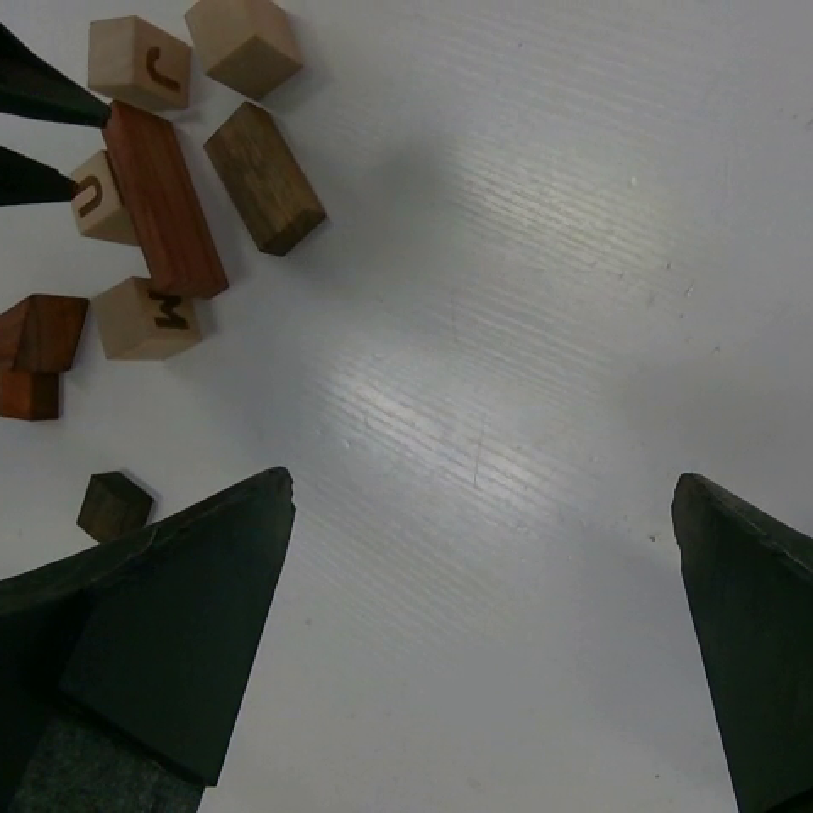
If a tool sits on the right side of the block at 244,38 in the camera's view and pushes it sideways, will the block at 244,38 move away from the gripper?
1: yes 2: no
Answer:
1
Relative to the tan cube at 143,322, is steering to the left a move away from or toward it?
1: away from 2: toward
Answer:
2
